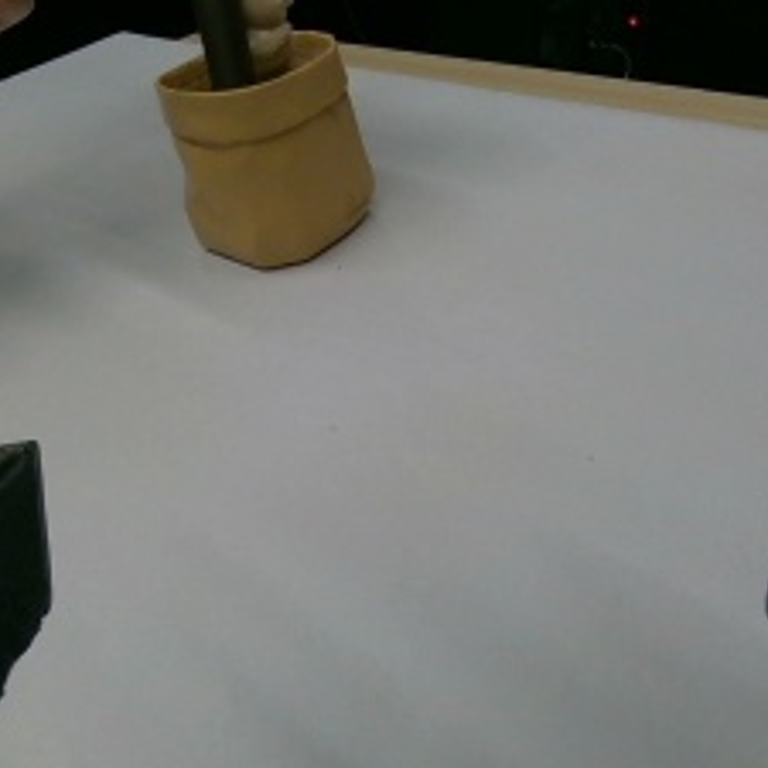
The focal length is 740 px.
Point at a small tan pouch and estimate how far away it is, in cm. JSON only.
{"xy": [267, 138], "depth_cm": 28.6}
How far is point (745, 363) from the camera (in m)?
0.234
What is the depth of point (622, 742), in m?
0.155
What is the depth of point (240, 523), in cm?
21.8
